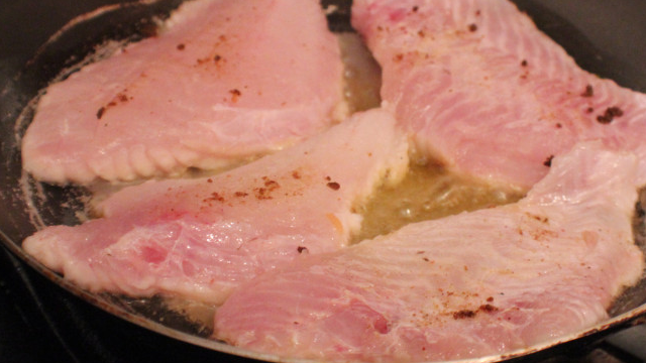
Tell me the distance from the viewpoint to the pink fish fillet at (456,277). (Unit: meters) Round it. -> 0.47
